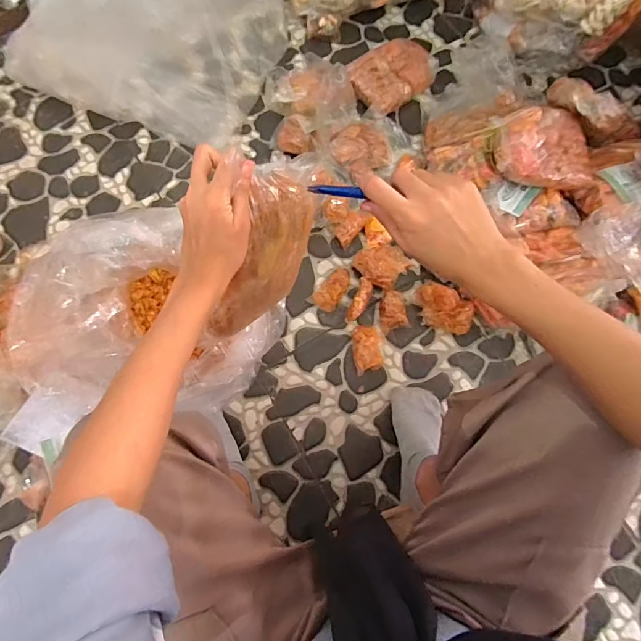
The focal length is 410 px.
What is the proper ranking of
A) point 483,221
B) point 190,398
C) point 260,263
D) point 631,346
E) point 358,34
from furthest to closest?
point 358,34
point 190,398
point 260,263
point 483,221
point 631,346

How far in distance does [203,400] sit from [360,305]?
316 millimetres

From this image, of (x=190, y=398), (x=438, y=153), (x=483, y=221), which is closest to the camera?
(x=483, y=221)

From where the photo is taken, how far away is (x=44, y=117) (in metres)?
0.836

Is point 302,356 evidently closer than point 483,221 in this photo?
No

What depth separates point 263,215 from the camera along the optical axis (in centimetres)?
38.2

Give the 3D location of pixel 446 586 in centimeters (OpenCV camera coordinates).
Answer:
(11.9, 25.8, 42.2)

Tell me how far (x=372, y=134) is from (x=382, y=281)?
315mm

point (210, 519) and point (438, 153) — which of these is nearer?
point (210, 519)

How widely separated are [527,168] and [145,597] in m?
0.781

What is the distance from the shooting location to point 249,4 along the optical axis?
875 millimetres

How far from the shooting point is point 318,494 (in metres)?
0.697

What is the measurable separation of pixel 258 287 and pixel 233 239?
0.128 meters

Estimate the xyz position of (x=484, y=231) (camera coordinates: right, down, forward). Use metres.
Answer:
(0.128, -0.071, 0.341)

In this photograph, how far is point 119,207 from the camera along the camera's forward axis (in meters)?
0.806

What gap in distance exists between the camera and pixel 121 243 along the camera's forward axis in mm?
596

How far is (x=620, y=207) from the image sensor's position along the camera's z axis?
0.718 meters

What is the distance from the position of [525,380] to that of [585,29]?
31.55 inches

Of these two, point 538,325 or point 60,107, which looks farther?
point 60,107

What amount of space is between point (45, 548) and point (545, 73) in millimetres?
1129

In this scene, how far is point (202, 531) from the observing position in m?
0.354

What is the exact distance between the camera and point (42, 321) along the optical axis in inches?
22.37

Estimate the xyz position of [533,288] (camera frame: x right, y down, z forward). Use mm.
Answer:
(161, -25, 334)
